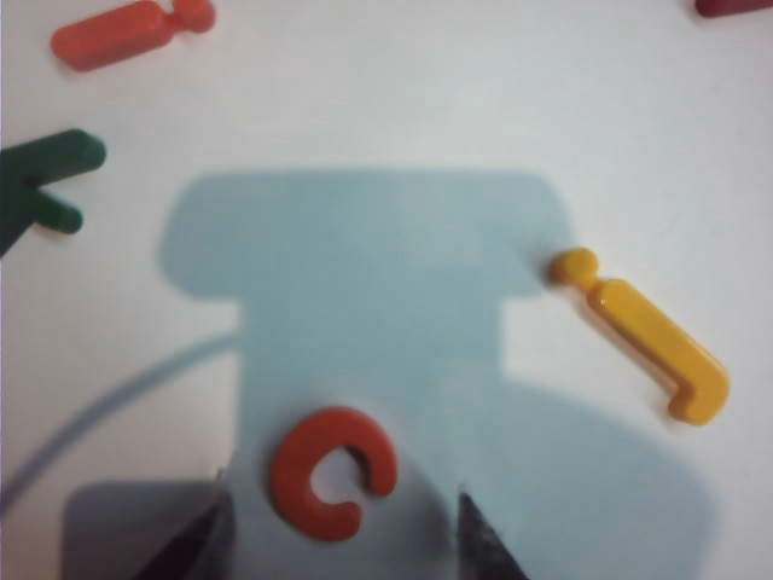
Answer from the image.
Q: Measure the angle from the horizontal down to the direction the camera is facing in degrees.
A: around 86 deg
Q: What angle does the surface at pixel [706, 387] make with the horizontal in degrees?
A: around 2 deg
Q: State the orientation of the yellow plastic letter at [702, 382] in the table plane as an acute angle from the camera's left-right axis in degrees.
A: around 51 deg
